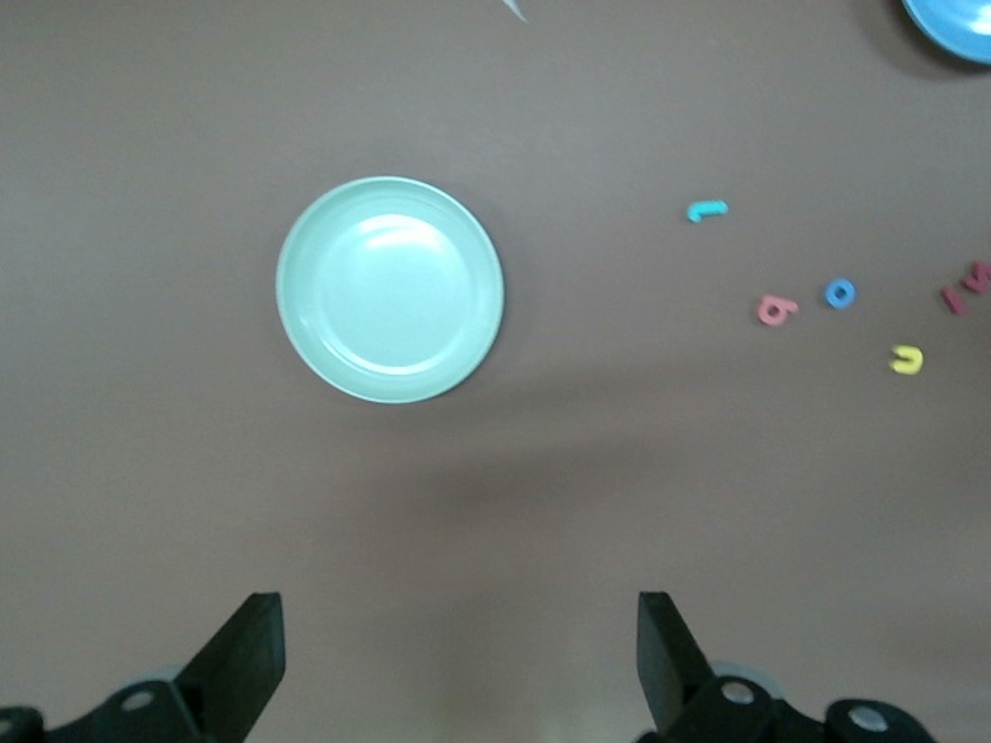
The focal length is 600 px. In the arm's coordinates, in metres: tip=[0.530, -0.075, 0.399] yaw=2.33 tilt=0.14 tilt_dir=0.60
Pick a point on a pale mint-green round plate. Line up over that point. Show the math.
Pale mint-green round plate: at (390, 274)
Spot straight below the gripper: (499, 345)
Gap right in the image ≈ -0.096 m
Gap up in the image ≈ 0.068 m
Image right, in the arm's axes = (cos(yaw), sin(yaw)) = (cos(2.33), sin(2.33)) = (-0.688, 0.725)
Image up, in the arm's axes = (-sin(yaw), cos(yaw)) = (-0.725, -0.688)
Move = gap right · image right + gap up · image up = -0.096 · (-0.688, 0.725) + 0.068 · (-0.725, -0.688) = (0.017, -0.116) m
Goal = tip + move = (0.530, -0.075) + (0.017, -0.116) = (0.547, -0.191) m
Distance to move = √(0.017² + (-0.116)²) = 0.117 m
Lined up already (within 0.02 m)? 0.117 ≥ 0.02, so no
